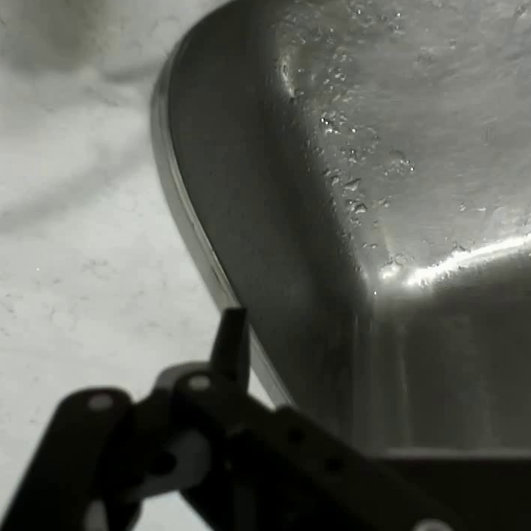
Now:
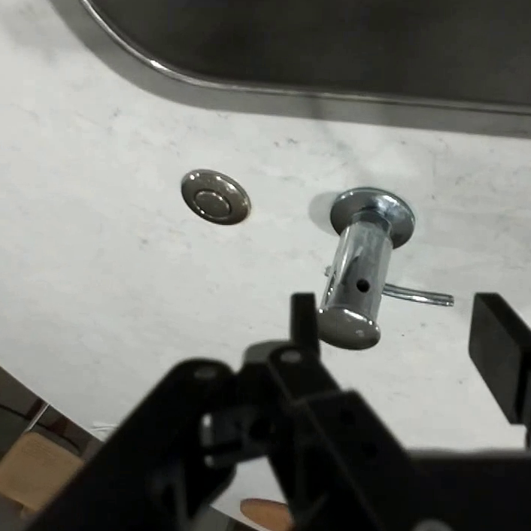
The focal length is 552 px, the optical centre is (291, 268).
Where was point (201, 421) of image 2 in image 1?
on the gripper
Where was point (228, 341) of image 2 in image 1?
out of view
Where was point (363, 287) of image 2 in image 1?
out of view
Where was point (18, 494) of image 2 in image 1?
out of view
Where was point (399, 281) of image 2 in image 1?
out of view
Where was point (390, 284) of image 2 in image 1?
out of view
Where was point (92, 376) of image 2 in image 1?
out of view
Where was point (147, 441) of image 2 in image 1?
on the gripper
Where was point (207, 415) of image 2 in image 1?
on the gripper
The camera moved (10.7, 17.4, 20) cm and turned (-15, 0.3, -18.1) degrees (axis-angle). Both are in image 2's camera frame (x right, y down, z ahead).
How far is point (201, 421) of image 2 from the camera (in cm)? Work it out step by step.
Match in image 1: it moves with the camera, so can't triangulate
Depth by eye ≈ 10.4 cm
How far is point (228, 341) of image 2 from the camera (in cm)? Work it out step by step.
Match in image 1: out of view, so can't triangulate
Depth by eye ≈ 51.0 cm
